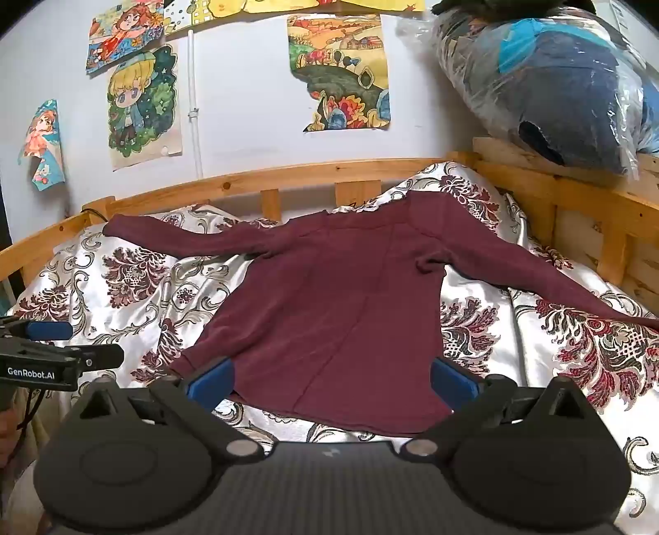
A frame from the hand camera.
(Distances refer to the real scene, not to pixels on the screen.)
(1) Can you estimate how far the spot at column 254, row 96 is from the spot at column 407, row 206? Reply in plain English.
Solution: Looks like 50.4 centimetres.
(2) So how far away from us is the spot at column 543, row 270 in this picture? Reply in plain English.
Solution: I'd say 35.9 centimetres.
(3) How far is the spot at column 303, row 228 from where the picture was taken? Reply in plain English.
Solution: It's 65.9 centimetres away.
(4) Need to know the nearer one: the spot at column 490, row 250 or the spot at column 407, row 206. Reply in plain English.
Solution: The nearer one is the spot at column 490, row 250.
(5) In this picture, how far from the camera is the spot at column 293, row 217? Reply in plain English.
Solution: Somewhere near 72.1 centimetres.
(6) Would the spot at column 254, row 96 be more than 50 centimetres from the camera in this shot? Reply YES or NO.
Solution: YES
